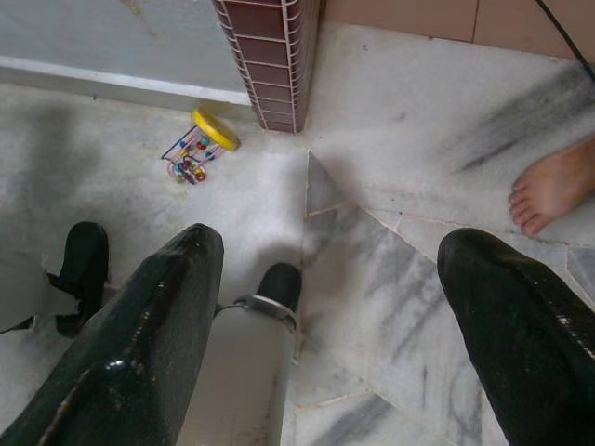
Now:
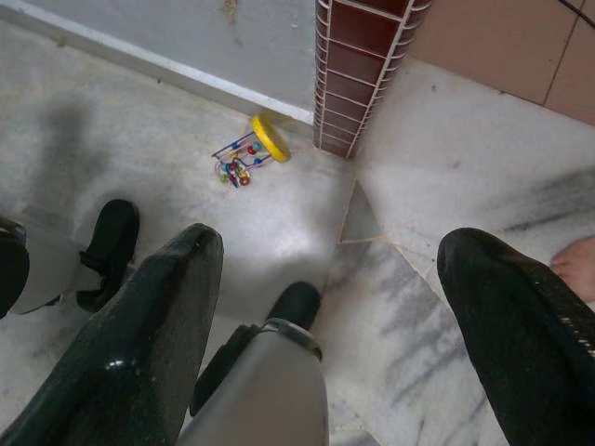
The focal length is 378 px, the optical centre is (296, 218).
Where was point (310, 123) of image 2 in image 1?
[249, 104]
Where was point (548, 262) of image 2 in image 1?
[510, 191]
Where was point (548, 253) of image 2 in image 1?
[508, 181]
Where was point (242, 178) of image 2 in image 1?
[197, 175]
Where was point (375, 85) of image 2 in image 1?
[281, 38]
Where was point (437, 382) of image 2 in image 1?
[430, 329]
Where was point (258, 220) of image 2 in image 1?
[223, 212]
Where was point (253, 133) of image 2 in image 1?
[196, 126]
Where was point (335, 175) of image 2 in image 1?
[287, 152]
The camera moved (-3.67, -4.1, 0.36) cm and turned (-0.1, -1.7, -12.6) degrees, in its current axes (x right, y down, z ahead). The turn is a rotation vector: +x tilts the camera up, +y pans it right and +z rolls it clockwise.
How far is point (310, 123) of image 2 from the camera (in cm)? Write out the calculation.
In image 1: (249, 104)
Lens distortion: small
Without the rotation = (249, 104) rotated by (0.1, 1.7, 12.6) degrees = (286, 97)
Disparity in y = 97 - 123 = -26 px
Pixels from centre = 97 - 218 = -121 px
Depth = (focal length * move down - pixels from centre * move ahead) / disparity = (378 * (-4.1) - (-121) * 0.36) / (-26) = (-1549.8 - (-43.56)) / (-26) = -1506.24 / (-26) = 57.9 cm
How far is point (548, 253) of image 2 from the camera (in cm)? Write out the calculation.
In image 1: (508, 181)
Lens distortion: small
Without the rotation = (508, 181) rotated by (0.1, 1.7, 12.6) degrees = (526, 229)
Disparity in y = 229 - 253 = -24 px
Pixels from centre = 229 - 218 = 11 px
Depth = (focal length * move down - pixels from centre * move ahead) / disparity = (378 * (-4.1) - 11 * 0.36) / (-24) = (-1549.8 - 3.96) / (-24) = -1553.76 / (-24) = 64.7 cm
